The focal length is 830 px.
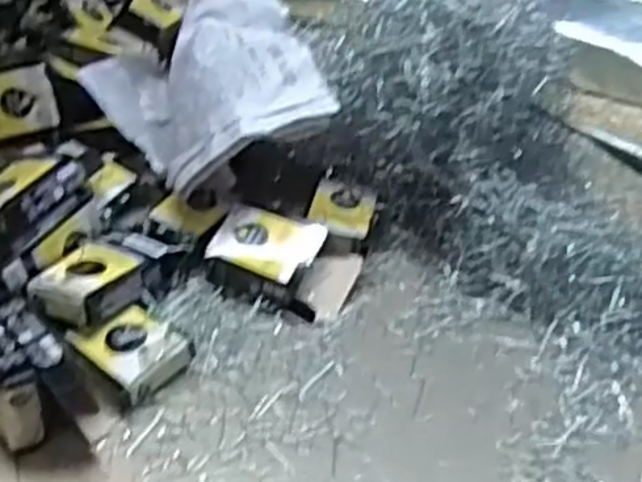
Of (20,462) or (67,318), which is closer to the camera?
(20,462)

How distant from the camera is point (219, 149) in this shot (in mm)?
557

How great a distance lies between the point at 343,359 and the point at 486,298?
0.116 m

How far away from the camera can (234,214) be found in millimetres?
584

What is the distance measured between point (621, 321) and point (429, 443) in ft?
0.533

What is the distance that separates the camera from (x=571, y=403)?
0.517 metres

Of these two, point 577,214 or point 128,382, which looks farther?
point 577,214

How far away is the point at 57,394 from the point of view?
444mm

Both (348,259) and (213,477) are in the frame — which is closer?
(213,477)

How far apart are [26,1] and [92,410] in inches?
17.25

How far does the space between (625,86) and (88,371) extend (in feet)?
1.862

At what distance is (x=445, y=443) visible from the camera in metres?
0.492

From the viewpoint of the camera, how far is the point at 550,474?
478 mm

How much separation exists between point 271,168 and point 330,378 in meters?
0.218

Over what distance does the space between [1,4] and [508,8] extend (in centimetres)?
37.9

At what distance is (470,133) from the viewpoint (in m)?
0.579

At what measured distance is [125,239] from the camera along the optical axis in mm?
574

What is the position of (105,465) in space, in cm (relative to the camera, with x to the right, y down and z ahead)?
(-12.1, 12.6, 46.8)

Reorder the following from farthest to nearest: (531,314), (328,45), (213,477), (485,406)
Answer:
(328,45) → (531,314) → (485,406) → (213,477)

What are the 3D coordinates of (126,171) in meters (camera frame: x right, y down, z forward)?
(-0.147, -0.053, 0.628)

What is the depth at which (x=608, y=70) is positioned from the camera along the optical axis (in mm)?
798

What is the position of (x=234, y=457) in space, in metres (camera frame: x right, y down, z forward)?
(-0.050, 0.124, 0.479)

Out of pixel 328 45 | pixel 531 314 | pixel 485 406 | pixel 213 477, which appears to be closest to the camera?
pixel 213 477
